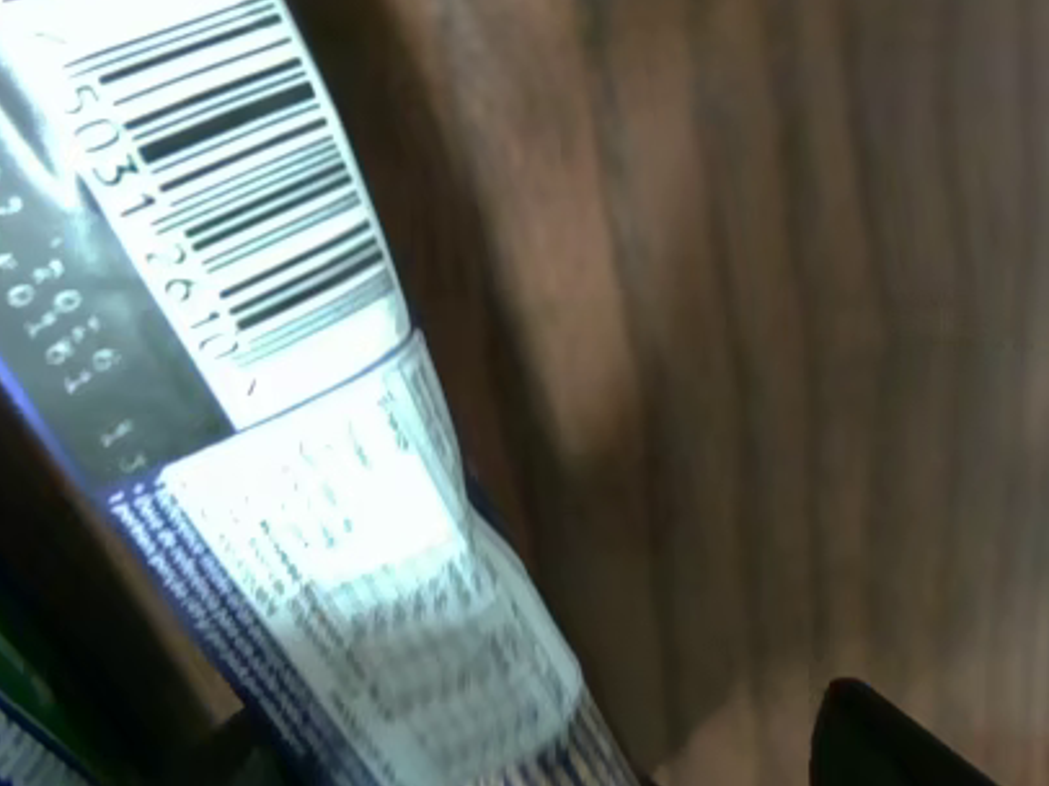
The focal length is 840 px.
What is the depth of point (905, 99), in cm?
9.6
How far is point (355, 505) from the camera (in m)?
0.07
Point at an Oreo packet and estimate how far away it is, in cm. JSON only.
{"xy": [71, 104], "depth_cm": 5.3}
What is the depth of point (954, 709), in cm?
14.3
